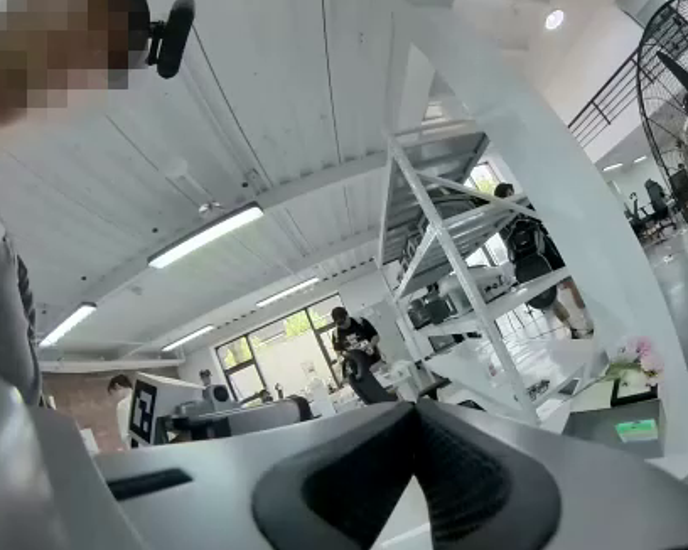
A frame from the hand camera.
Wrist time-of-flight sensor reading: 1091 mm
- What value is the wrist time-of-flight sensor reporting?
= 1091 mm
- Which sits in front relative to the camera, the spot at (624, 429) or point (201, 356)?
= spot at (624, 429)
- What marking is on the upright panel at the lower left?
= A black and white square marker pattern
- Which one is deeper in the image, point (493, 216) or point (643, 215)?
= point (643, 215)
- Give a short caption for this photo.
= Tilted gripper view of a bright workshop
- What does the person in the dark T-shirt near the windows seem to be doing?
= Standing and working at a desk
